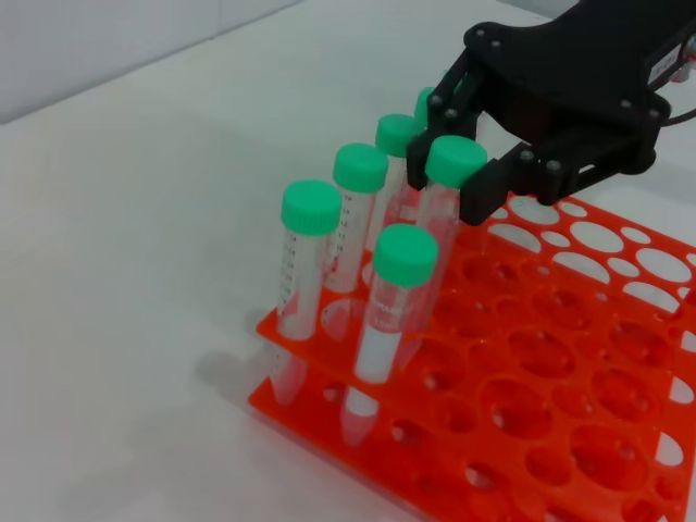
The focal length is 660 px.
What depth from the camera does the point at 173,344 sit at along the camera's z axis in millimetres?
322

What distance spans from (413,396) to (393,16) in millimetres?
579

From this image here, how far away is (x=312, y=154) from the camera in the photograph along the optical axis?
481 millimetres

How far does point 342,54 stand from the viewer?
2.061 feet

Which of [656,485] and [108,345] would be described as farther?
[108,345]

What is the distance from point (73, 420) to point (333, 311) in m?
0.118

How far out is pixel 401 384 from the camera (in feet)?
0.840

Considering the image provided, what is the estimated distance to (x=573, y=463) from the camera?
240 mm

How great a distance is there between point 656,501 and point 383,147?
171 millimetres

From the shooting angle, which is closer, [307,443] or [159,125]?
[307,443]

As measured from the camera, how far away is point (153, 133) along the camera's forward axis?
46.4cm

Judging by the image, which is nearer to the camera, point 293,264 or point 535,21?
point 293,264

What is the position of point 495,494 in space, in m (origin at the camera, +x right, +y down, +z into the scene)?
(0.065, 0.096, 0.279)

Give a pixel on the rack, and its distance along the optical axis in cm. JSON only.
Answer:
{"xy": [609, 436], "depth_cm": 27.3}

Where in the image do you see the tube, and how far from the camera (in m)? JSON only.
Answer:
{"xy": [456, 160], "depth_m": 0.244}

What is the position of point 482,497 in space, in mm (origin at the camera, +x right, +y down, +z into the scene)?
(59, 97, 277)

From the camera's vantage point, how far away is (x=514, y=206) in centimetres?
39.5

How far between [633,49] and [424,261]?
0.115 metres

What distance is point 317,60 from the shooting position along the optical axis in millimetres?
609
